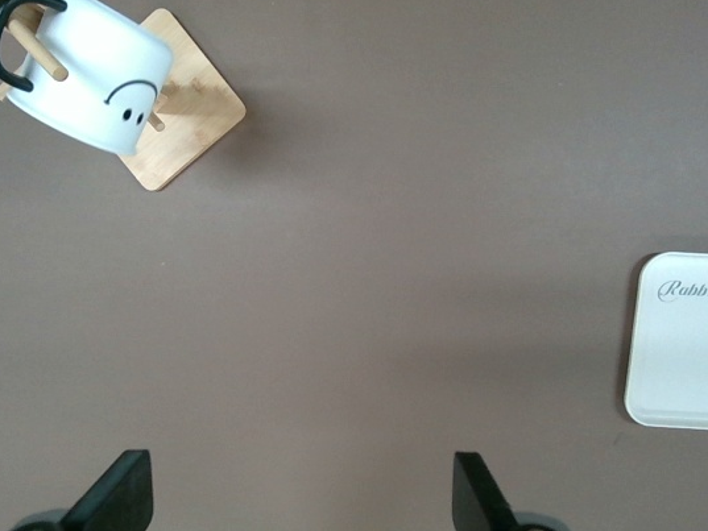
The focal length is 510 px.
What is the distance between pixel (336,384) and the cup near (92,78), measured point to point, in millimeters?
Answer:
about 449 mm
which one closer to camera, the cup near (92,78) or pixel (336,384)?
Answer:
the cup near (92,78)
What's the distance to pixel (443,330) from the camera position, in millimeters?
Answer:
about 650 mm
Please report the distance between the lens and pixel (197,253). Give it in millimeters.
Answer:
about 643 mm
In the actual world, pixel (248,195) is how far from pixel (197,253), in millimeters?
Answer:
about 99 mm
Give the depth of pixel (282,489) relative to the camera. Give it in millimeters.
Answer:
about 668 mm
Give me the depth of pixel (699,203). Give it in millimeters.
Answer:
about 636 mm
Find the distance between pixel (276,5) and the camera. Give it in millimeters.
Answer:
about 619 mm
